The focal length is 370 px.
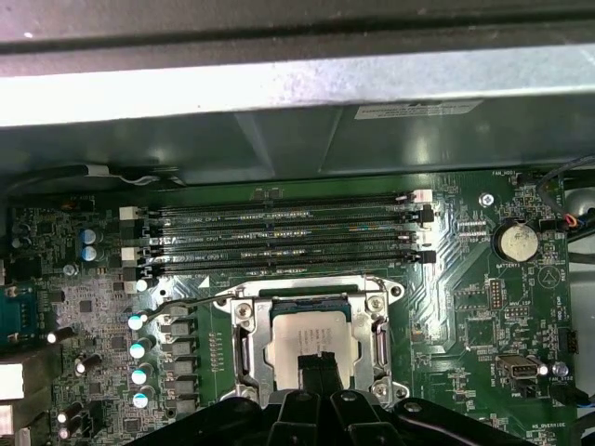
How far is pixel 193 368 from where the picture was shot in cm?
19.5

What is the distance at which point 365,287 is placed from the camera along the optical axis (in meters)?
0.197

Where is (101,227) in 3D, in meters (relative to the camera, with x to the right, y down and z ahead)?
(-0.106, 0.000, 0.200)

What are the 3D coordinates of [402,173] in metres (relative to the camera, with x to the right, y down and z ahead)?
(0.058, -0.029, 0.200)

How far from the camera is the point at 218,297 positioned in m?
0.191

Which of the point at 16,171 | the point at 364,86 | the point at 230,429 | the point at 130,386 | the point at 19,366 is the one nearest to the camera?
the point at 364,86

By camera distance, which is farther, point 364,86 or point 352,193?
point 352,193

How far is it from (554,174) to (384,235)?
0.087 meters

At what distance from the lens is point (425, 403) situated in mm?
109

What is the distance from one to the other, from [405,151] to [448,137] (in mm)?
23

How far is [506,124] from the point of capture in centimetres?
11.3

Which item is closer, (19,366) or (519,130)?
(519,130)

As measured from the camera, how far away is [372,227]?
0.198 m

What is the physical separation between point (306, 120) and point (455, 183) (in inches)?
5.20

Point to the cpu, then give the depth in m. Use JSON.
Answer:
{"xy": [311, 337], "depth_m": 0.191}

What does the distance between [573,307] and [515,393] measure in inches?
2.46

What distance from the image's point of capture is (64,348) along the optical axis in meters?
0.200

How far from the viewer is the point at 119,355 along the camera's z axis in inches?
7.87
